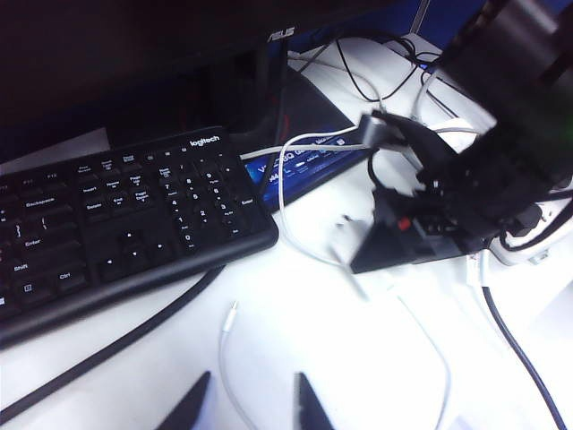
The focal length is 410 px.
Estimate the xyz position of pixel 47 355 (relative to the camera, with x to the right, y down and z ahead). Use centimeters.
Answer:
(-18.1, 10.3, 30.1)

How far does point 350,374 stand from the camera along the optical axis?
0.319 metres

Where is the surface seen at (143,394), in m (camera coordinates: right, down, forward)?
(-0.107, 0.128, 0.292)

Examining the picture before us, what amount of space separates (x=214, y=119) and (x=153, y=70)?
0.140 metres

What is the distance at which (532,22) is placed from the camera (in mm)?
223

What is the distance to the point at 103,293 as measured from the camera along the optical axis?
314 millimetres

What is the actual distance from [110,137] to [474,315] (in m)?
0.397

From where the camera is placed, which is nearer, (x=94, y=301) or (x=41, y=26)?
(x=41, y=26)

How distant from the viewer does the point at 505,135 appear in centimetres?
25.6

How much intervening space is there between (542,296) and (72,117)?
1.639 ft

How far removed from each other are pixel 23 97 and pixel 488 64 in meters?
0.276

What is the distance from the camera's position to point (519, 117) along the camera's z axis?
9.51 inches

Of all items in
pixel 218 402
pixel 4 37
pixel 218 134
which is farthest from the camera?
pixel 218 134

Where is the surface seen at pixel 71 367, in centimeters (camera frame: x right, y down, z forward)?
(-16.2, 11.1, 29.8)

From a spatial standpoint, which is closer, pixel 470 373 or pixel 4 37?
pixel 4 37

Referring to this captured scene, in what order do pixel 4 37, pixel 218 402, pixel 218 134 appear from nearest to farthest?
1. pixel 4 37
2. pixel 218 402
3. pixel 218 134

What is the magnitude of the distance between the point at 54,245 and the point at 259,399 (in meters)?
0.201

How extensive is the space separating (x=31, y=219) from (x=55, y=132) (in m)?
0.125

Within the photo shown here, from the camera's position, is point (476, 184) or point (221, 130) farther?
point (221, 130)

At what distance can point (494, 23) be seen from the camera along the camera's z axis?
22.7 centimetres

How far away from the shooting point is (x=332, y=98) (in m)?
0.536

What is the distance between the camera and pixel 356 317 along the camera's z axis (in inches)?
13.69

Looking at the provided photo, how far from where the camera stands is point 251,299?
346 millimetres
